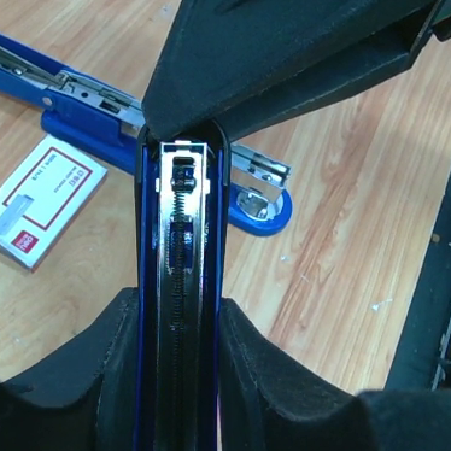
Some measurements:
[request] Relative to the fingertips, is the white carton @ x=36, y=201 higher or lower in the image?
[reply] higher
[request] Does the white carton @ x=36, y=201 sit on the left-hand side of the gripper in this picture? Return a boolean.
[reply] true
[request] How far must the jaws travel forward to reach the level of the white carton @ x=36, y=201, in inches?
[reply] approximately 3.5 inches
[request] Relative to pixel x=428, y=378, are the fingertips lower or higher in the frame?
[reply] higher
